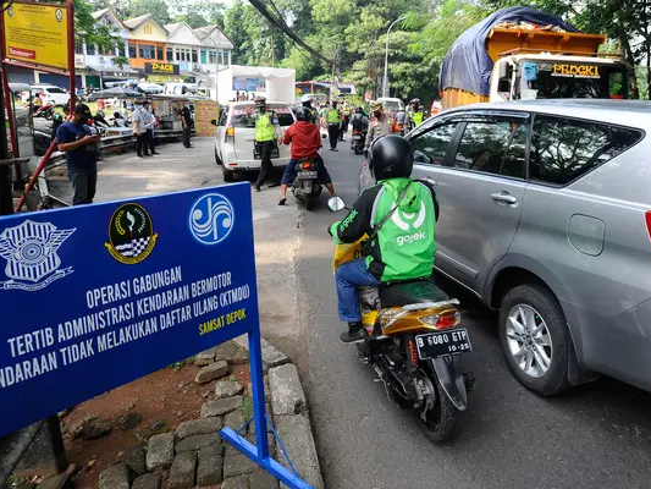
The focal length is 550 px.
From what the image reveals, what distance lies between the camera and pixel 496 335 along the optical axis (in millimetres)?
4123

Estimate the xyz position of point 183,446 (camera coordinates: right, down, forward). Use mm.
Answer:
(-714, 1032, 2905)

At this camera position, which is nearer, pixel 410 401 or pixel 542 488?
pixel 542 488

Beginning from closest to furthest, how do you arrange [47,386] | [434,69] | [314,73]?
[47,386]
[434,69]
[314,73]

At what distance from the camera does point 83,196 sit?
26.0ft

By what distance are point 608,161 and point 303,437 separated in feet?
7.12

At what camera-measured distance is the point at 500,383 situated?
3451mm

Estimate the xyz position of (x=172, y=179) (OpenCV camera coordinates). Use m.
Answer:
(-3.30, -1.43, 12.47)

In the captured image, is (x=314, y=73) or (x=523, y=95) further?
(x=314, y=73)

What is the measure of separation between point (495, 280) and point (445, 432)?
122 cm

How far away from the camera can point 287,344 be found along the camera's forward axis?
4.23 m

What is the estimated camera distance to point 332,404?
3.39m

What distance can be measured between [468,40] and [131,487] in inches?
422

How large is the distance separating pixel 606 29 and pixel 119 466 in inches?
628

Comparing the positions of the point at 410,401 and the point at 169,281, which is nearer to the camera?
the point at 169,281

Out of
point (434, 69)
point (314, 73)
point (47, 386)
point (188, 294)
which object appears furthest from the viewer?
point (314, 73)

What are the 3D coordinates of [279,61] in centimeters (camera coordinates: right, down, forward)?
(-509, -2061, 6295)

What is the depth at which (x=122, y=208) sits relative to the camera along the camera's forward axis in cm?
199

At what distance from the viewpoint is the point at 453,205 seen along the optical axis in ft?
13.5

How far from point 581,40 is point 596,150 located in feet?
29.9

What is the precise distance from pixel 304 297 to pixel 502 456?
8.91 feet

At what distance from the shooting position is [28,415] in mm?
1853

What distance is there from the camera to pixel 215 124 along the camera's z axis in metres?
13.1
